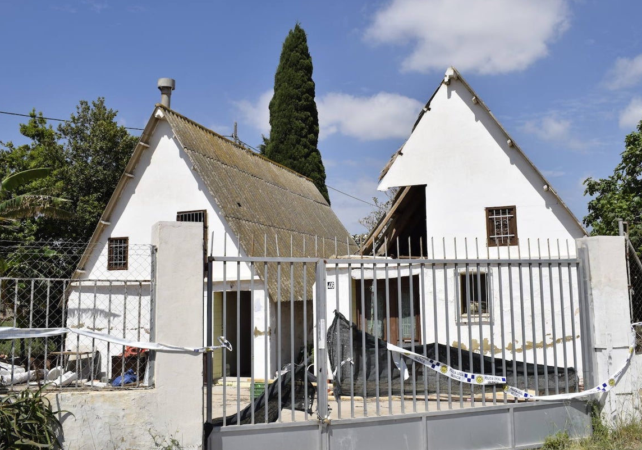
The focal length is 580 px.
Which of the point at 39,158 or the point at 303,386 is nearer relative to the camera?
the point at 303,386

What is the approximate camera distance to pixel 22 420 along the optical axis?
214 inches

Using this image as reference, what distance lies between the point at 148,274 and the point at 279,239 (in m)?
3.64

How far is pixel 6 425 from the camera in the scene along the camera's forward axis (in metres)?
5.29

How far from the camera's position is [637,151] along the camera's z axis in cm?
1384

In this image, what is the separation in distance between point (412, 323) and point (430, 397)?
12.4 ft

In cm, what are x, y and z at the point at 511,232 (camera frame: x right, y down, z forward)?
(447, 18, 1363)

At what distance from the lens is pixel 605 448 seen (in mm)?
7045

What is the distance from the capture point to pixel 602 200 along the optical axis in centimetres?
1473

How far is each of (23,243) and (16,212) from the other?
2.64 metres

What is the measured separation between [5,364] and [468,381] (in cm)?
623

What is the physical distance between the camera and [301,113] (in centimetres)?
2689

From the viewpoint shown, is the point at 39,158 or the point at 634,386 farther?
the point at 39,158

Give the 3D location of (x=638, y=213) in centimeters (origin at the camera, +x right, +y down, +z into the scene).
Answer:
(737, -27, 1352)

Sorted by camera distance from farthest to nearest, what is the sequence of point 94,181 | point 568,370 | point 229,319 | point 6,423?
1. point 94,181
2. point 229,319
3. point 568,370
4. point 6,423

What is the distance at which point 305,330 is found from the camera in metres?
6.51

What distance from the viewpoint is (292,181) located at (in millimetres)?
22888

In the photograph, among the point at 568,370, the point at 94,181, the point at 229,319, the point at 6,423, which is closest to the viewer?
the point at 6,423

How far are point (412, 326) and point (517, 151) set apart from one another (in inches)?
321

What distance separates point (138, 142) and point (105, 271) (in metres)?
3.74

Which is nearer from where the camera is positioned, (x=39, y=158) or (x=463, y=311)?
(x=463, y=311)

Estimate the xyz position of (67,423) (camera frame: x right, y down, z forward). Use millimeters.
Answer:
(-2516, 1967, 5743)

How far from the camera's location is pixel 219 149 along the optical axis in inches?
703
